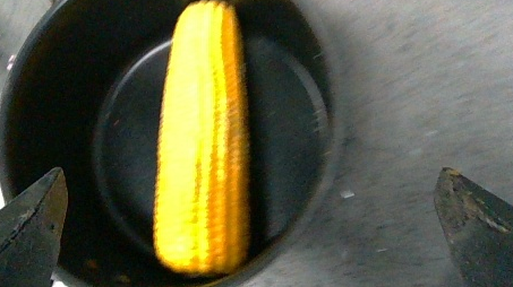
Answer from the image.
Find the gripper displacement, left-right and up-down in the camera view, that aligns it with the corn at x=202, y=180. Give it in cm. Return JSON. Positive means right and down.
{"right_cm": -1, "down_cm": 9}

The pot at x=84, y=89 is on the left or the right of the end effector? Return JSON.
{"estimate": "left"}

Along the approach axis, how far is the pot at x=84, y=89 ahead of the jaws? Give it in cm. Return JSON.
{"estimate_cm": 16}

